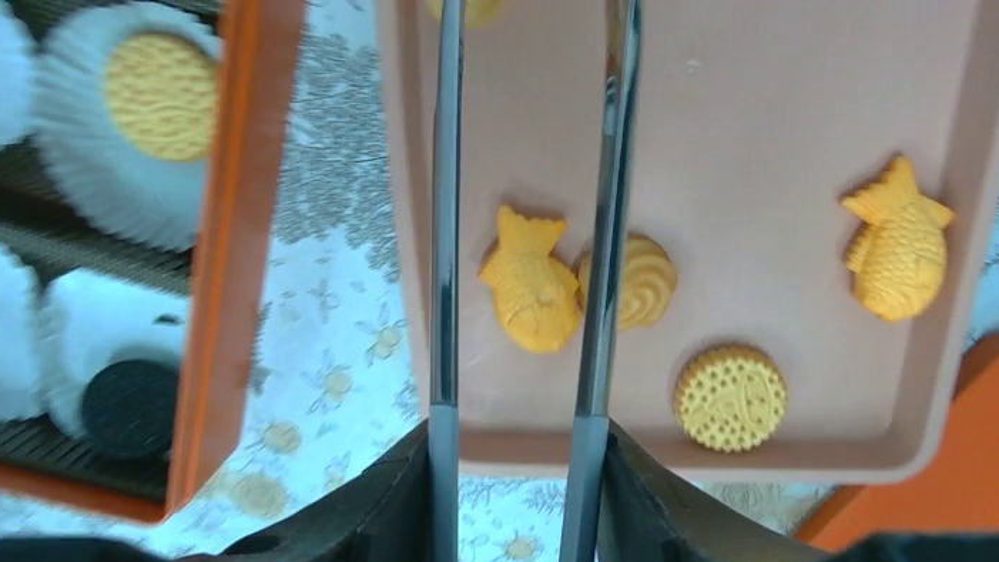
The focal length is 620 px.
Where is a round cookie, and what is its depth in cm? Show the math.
Position in the image: (731, 391)
Opposite edges: (674, 398), (787, 398)
Span in the image = 787 - 674 = 113 px
Real span ~ 4.9 cm
Depth = focal length * real span / span in the image = 620 * 4.9 / 113 = 26.9 cm
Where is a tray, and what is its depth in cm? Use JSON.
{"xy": [798, 89], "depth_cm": 23.6}
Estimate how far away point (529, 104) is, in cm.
24.0
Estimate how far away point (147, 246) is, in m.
0.25
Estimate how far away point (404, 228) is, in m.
0.24
